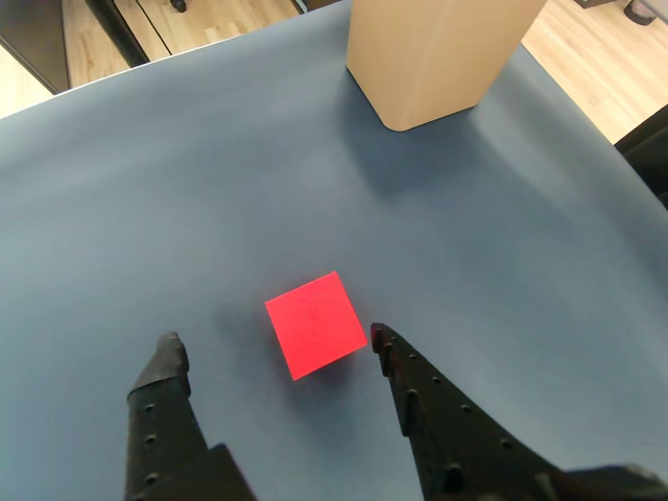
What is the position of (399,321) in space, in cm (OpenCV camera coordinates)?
(4.7, 4.6, 16.5)

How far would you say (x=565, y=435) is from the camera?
0.15 m

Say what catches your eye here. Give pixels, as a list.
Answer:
- cube (315,323)

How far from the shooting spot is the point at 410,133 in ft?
0.67

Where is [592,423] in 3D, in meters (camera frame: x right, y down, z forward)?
(0.164, 0.107, 0.155)

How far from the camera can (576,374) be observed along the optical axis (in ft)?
0.53

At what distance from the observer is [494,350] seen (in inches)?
6.44

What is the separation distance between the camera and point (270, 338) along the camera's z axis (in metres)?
0.16

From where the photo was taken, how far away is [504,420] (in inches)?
6.08

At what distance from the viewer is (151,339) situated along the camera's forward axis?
16.2 cm

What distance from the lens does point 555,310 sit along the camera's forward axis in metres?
0.17
